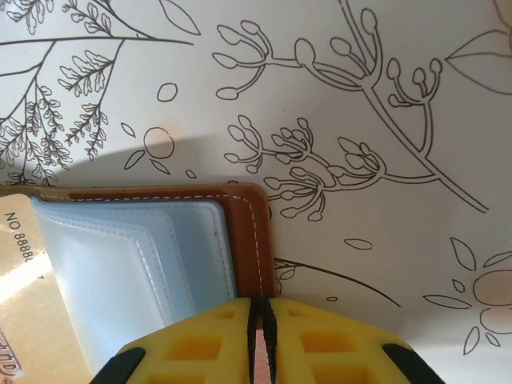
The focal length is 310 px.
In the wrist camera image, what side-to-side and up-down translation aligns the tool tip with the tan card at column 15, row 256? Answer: 0.081 metres to the left and 0.010 metres up should do it.
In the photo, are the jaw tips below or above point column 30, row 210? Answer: In the photo, the jaw tips are below point column 30, row 210.
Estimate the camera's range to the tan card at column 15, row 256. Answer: The tan card at column 15, row 256 sits about 0.101 metres away.
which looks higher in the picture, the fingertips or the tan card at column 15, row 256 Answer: In the picture, the tan card at column 15, row 256 appears higher than the fingertips.
